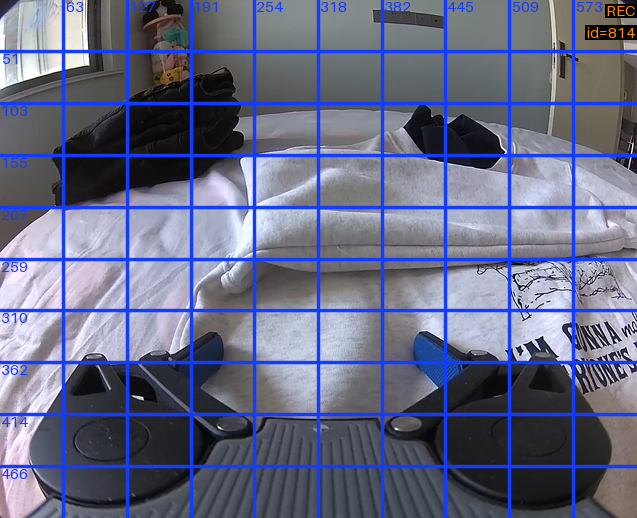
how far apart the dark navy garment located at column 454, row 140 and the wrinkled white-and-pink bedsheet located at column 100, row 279 approximately 401 millimetres
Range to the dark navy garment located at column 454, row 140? approximately 311 millimetres
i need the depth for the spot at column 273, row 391 approximately 124 millimetres
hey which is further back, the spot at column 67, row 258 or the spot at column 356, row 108 the spot at column 356, row 108
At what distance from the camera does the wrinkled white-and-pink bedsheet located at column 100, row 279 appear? approximately 199 millimetres
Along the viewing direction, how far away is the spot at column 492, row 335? approximately 139 millimetres
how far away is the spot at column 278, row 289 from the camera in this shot approximately 178 millimetres
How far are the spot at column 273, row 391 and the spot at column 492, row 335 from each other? approximately 117 millimetres
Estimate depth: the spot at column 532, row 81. approximately 1192 millimetres
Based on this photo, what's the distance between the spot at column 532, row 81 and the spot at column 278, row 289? approximately 2028 millimetres
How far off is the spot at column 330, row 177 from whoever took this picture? approximately 247 millimetres
